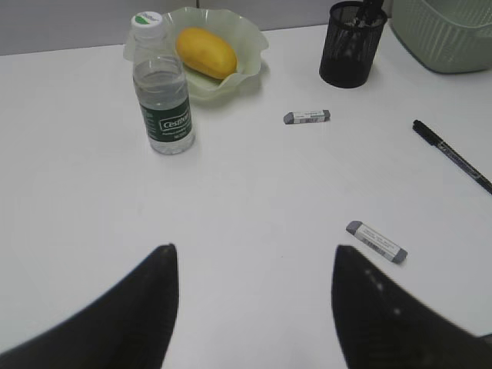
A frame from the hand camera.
| the black pen at (420, 128) depth (from camera) | 0.525 m. |
| true width of the mango at (202, 50) | 0.060 m. |
| depth reading for the pen holder at (352, 38) | 0.535 m. |
